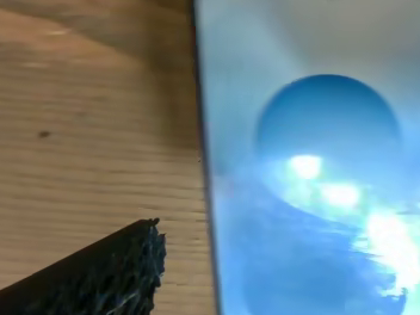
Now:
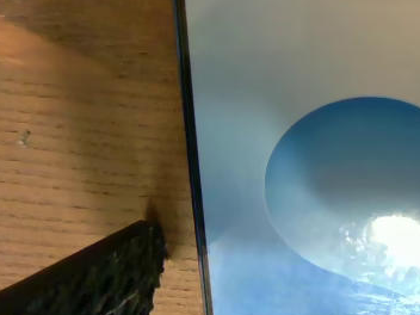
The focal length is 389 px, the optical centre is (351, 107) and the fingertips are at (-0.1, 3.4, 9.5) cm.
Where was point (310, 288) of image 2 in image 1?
[290, 226]
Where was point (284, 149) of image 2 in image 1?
[268, 114]
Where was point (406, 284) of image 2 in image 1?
[361, 220]
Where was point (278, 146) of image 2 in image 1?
[264, 111]
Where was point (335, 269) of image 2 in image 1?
[308, 210]
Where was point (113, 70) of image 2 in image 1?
[150, 65]
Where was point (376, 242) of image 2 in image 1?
[335, 187]
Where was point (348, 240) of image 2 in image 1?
[315, 186]
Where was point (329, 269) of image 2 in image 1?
[304, 210]
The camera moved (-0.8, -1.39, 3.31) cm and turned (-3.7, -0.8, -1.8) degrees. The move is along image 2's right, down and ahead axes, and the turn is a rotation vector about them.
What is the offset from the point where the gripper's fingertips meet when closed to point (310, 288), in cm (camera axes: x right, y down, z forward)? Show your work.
Match in image 1: (290, 226)
Lens distortion: small
Corrected for the turn = (290, 226) rotated by (3.7, 0.8, 1.8) degrees = (293, 197)
Shift in y = 197 - 288 = -91 px
Pixels from centre = 197 - 107 = 90 px
Depth = (focal length · move down - pixels from centre · move ahead) / shift = (389 · (-1.39) - 90 · 3.31) / (-91) = (-540.71 - 297.9) / (-91) = -838.61 / (-91) = 9.2 cm
Right of the camera = (x - centre x) · depth / focal length = (310 - 351) · 9.2 / 389 = -1.0 cm
Down from the camera = (y - centre y) · depth / focal length = (288 - 107) · 9.2 / 389 = 4.3 cm
Offset = (right, down, depth) - fingertips = (-1.0, 4.3, 9.2) - (-0.1, 3.4, 9.5) = (-0.9, 0.9, -0.3) cm
Would closing now pinch that exact spot? yes
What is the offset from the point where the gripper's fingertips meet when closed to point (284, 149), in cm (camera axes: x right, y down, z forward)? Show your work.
Match in image 1: (268, 114)
Lens distortion: small
Corrected for the turn = (268, 114) rotated by (3.7, 0.8, 1.8) degrees = (274, 86)
Shift in y = 86 - 149 = -63 px
Pixels from centre = 86 - 107 = -21 px
Depth = (focal length · move down - pixels from centre · move ahead) / shift = (389 · (-1.39) - (-21) · 3.31) / (-63) = (-540.71 - (-69.51)) / (-63) = -471.2 / (-63) = 7.5 cm
Right of the camera = (x - centre x) · depth / focal length = (284 - 351) · 7.5 / 389 = -1.3 cm
Down from the camera = (y - centre y) · depth / focal length = (149 - 107) · 7.5 / 389 = 0.8 cm
Offset = (right, down, depth) - fingertips = (-1.3, 0.8, 7.5) - (-0.1, 3.4, 9.5) = (-1.2, -2.6, -2.0) cm
Would closing now pinch that exact spot? no
